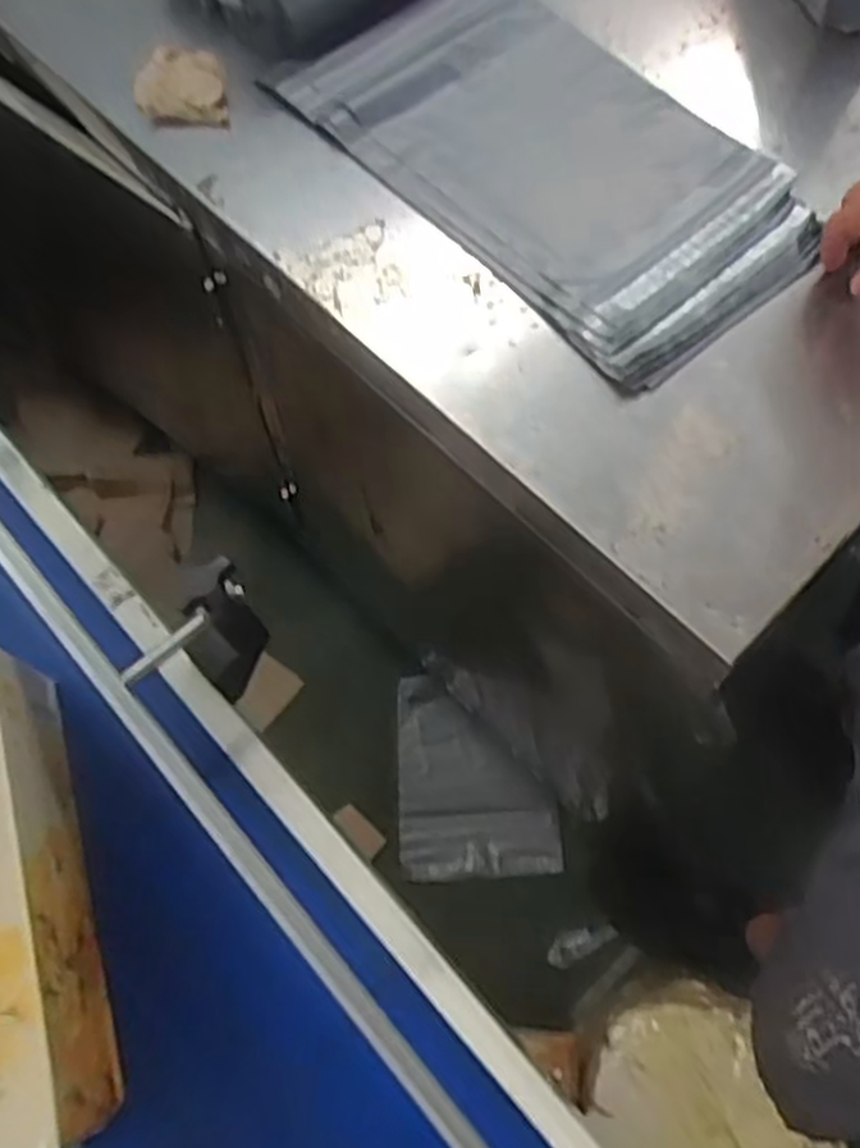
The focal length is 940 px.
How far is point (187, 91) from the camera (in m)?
0.80
